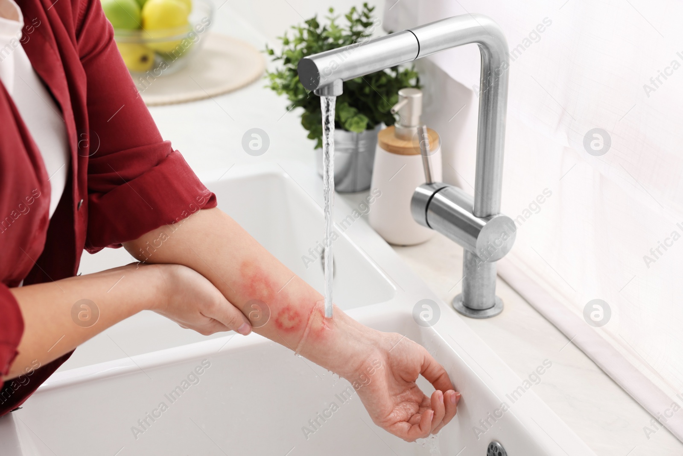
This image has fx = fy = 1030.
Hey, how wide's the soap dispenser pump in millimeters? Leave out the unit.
74
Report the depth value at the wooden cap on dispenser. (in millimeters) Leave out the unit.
1109
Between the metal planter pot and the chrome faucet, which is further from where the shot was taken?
metal planter pot
